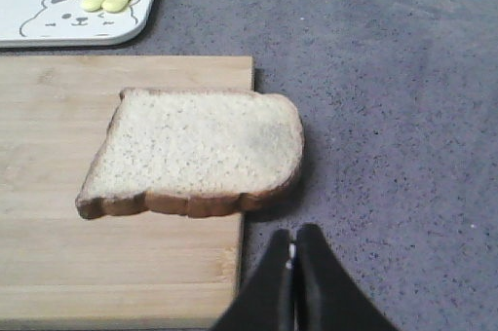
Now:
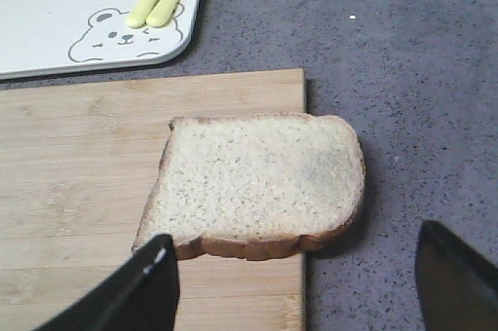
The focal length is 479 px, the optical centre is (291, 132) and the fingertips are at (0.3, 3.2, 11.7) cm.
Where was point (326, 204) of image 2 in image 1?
[266, 168]
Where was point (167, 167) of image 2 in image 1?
[115, 131]
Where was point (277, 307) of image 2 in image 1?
[214, 257]
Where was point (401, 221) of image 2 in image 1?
[333, 192]
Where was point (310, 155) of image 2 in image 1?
[254, 126]
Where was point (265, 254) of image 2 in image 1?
[206, 211]
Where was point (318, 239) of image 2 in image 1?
[257, 198]
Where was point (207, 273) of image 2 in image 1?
[148, 227]
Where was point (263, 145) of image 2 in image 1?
[210, 116]
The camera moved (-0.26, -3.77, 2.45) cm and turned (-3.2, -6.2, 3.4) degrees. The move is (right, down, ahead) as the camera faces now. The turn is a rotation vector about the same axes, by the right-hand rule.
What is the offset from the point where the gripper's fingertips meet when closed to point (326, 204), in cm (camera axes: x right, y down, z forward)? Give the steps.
Match in image 1: (266, 168)
Lens distortion: small
Corrected for the turn = (266, 168) rotated by (3.2, 6.2, -3.4) degrees = (319, 141)
Disparity in y = 141 - 204 = -63 px
Pixels from centre = 141 - 132 = 9 px
Depth = (focal length * move down - pixels from centre * move ahead) / disparity = (479 * (-3.77) - 9 * 2.45) / (-63) = (-1805.83 - 22.05) / (-63) = -1827.88 / (-63) = 29.0 cm
Right of the camera = (x - centre x) * depth / focal length = (326 - 291) * 29.0 / 479 = 2.1 cm
Down from the camera = (y - centre y) * depth / focal length = (204 - 132) * 29.0 / 479 = 4.4 cm
Offset = (right, down, depth) - fingertips = (2.1, 4.4, 29.0) - (0.3, 3.2, 11.7) = (1.8, 1.2, 17.3) cm
If I closed now, would that point be between the fingertips? no
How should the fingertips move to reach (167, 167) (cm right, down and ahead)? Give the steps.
Match in image 1: (115, 131)
Lens distortion: small
Corrected for the turn = (115, 131) rotated by (3.2, 6.2, -3.4) degrees = (171, 113)
Disparity in y = 113 - 167 = -54 px
Pixels from centre = 113 - 132 = -19 px
Depth = (focal length * move down - pixels from centre * move ahead) / disparity = (479 * (-3.77) - (-19) * 2.45) / (-54) = (-1805.83 - (-46.55)) / (-54) = -1759.28 / (-54) = 32.6 cm
Right of the camera = (x - centre x) * depth / focal length = (167 - 291) * 32.6 / 479 = -8.4 cm
Down from the camera = (y - centre y) * depth / focal length = (167 - 132) * 32.6 / 479 = 2.4 cm
Offset = (right, down, depth) - fingertips = (-8.4, 2.4, 32.6) - (0.3, 3.2, 11.7) = (-8.7, -0.8, 20.9) cm
If I closed now, would that point be between the fingertips? no
